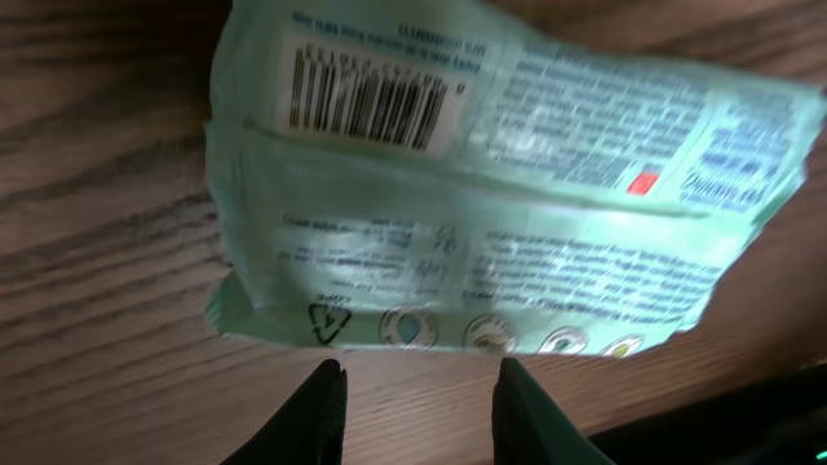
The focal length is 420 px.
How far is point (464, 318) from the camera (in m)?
0.091
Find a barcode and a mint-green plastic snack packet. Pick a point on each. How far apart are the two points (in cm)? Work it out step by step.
Barcode: pixel (368, 98), depth ~ 6.4 cm
Mint-green plastic snack packet: pixel (498, 191), depth ~ 7.7 cm
Offset across the image ~ 2.6 cm
Depth offset = 7.7 - 6.4 = 1.3 cm
Straight-line distance = sqrt(offset across the image**2 + depth offset**2) = sqrt(2.6**2 + 1.3**2) = 2.9 cm
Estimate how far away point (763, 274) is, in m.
0.162
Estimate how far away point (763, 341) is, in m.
0.199
